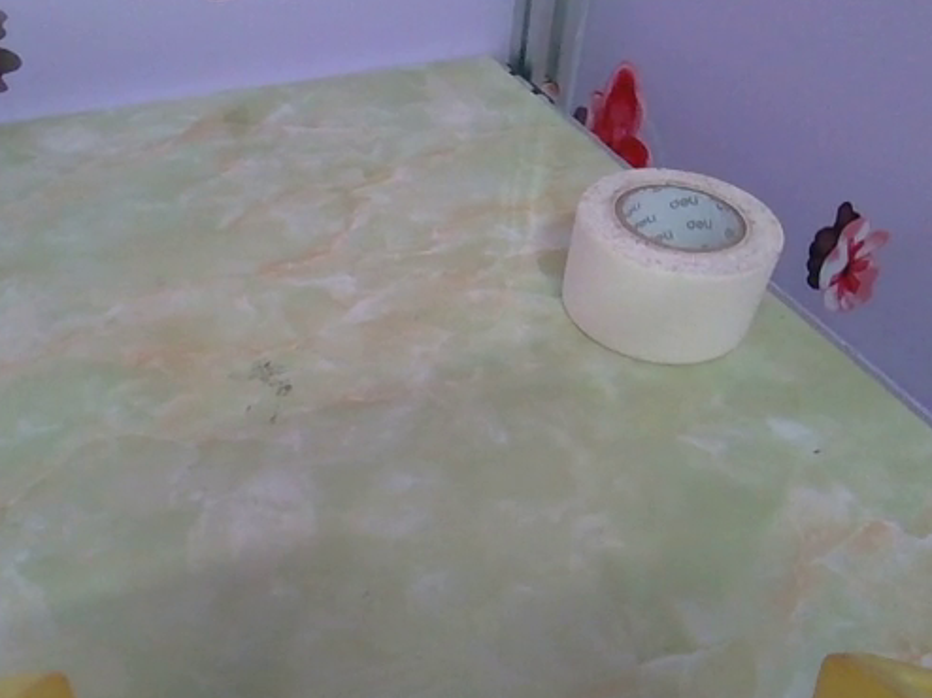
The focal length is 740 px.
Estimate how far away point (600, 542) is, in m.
0.195
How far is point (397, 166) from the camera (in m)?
0.333
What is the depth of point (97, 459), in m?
0.210
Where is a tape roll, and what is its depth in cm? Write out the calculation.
Location: (670, 263)
Edges: (570, 238), (762, 293)
Span in the image = sqrt((762 - 570)^2 + (293 - 238)^2) = 200 px
Physical span: about 6.4 cm
Distance from the camera = focal length * physical span / span in the image = 740 * 6.4 / 200 = 23.7 cm
